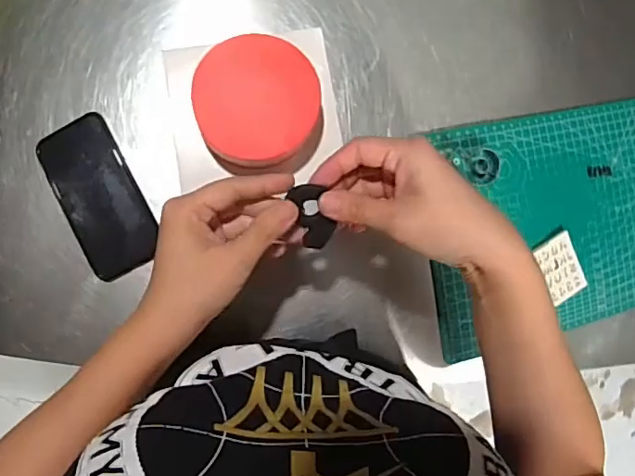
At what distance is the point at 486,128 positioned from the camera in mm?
536

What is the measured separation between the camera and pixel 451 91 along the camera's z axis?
1.752ft

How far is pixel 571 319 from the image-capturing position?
0.550 m

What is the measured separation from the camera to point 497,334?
0.352 meters

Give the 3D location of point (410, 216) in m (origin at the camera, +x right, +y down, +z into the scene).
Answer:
(0.055, -0.012, 0.332)

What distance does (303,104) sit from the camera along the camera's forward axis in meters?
0.465

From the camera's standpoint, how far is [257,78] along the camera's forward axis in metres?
0.454

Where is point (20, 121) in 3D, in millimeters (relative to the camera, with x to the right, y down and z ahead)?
(-285, -108, 487)

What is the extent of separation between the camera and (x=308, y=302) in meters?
0.518

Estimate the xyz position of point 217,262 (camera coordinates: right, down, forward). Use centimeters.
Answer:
(-5.9, 1.5, 33.3)

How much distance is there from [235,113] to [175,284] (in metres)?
0.185

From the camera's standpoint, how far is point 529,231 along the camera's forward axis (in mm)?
548

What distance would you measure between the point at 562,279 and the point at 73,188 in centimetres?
48.7

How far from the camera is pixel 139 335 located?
326mm

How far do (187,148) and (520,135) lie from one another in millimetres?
328

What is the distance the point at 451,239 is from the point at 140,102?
32.6cm

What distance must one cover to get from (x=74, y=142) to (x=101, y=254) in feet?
0.363
